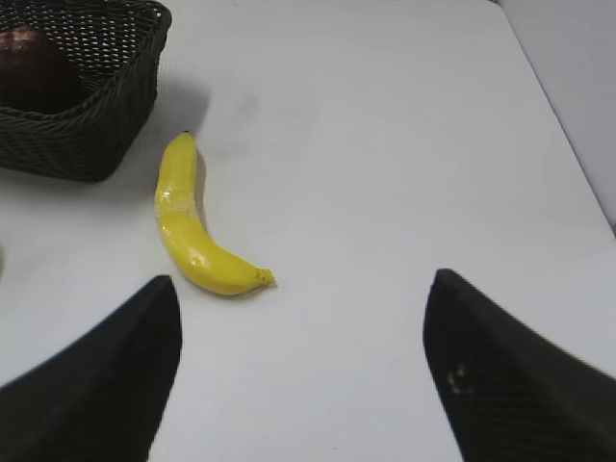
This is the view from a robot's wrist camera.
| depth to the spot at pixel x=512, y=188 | 0.448 metres. |
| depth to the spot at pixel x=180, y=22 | 0.610 metres. |
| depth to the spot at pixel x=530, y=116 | 0.511 metres. |
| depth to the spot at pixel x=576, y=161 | 0.472 metres. |
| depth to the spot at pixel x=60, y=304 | 0.368 metres. |
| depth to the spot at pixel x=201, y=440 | 0.311 metres. |
